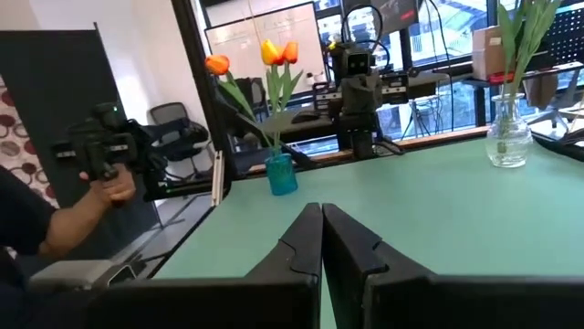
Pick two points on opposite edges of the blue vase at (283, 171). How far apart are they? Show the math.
True size ≈ 6.2 cm
Edges: (267, 176), (294, 169)
Size in the image = √((294 - 267)² + (176 - 169)²) = 28 px
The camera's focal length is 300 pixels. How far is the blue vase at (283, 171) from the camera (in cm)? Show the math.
Depth = focal length · true size / size in the image = 300 · 6.2 / 28 = 66.4 cm
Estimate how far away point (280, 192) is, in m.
0.68
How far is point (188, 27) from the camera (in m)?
0.69
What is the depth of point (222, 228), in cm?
57.6
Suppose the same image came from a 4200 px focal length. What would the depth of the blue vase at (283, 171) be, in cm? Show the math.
Depth = focal length · true size / size in the image = 4200 · 6.2 / 28 = 930.0 cm
